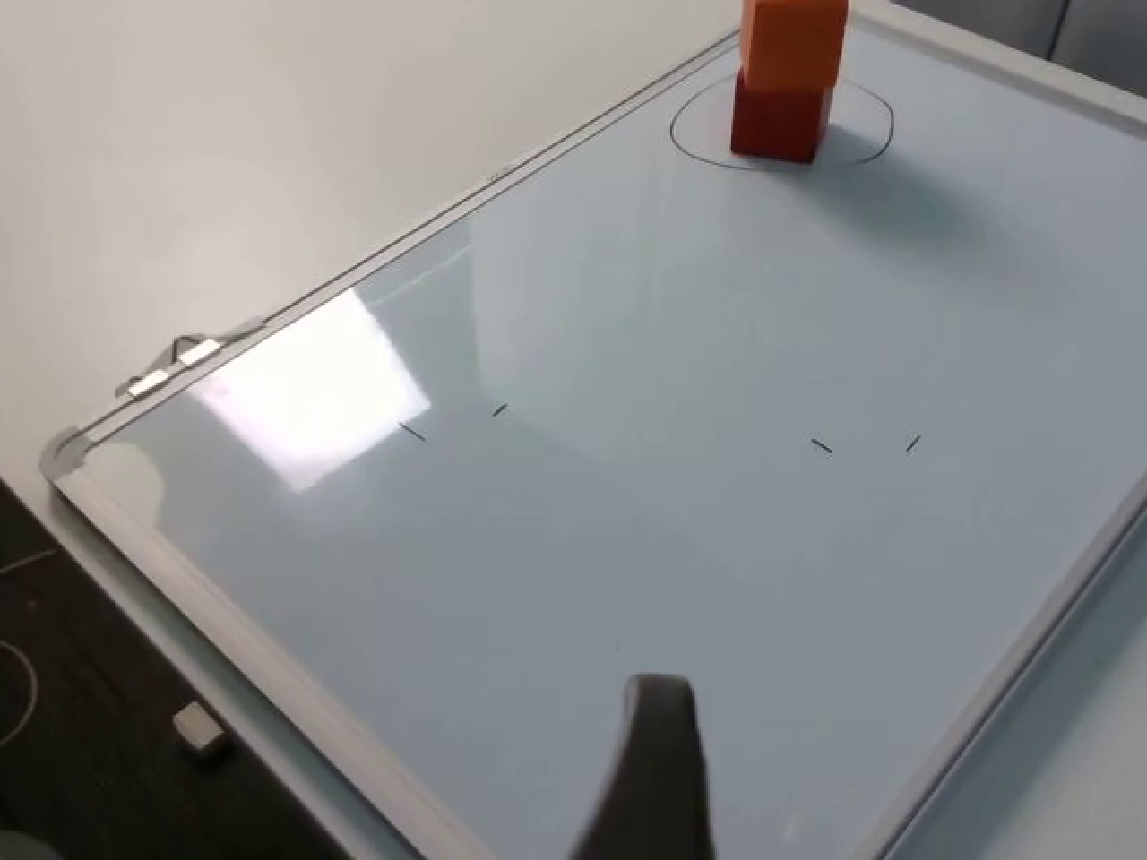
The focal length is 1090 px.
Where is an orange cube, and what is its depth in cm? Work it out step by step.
Location: (793, 40)
Edges: (741, 45), (841, 45)
Size in pixels = 841 − 741 = 100 px
True size ≈ 5.2 cm
Depth = focal length × true size ÷ size in pixels = 1090 × 5.2 ÷ 100 = 56.7 cm
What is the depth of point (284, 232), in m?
0.62
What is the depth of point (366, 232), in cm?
62.0
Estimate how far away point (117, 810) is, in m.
1.16
